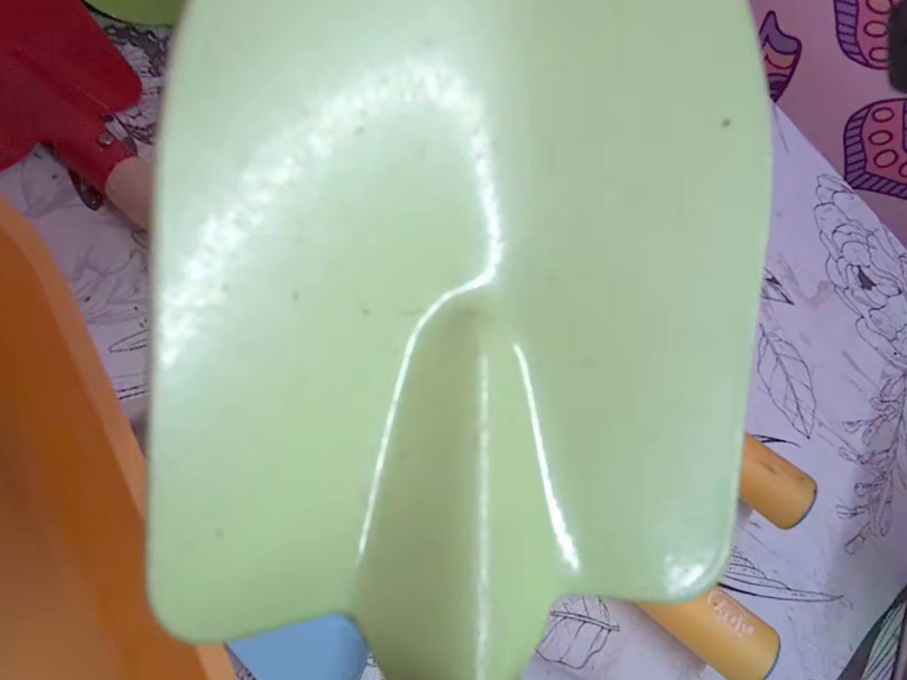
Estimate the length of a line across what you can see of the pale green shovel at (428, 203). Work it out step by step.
Real span: about 6.0 cm
Endpoints: (159, 182), (766, 230)
Span in the image = sqrt((766 - 159)^2 + (230 - 182)^2) = 609 px
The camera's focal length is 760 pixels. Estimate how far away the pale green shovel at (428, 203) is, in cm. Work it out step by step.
Depth = focal length * real span / span in the image = 760 * 6.0 / 609 = 7.5 cm
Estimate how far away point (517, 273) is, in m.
0.075
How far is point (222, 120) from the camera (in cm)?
6.3
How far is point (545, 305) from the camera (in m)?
0.076
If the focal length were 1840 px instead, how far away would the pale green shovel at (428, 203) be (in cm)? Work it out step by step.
Depth = focal length * real span / span in the image = 1840 * 6.0 / 609 = 18.1 cm
